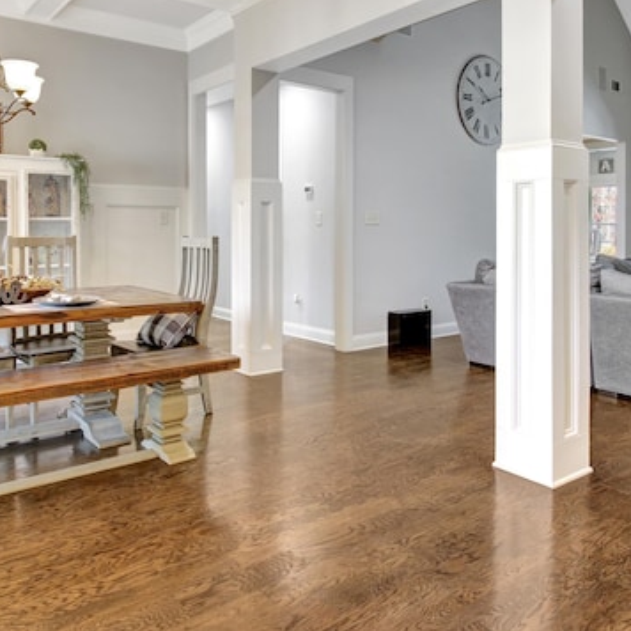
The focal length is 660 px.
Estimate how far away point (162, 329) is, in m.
3.39
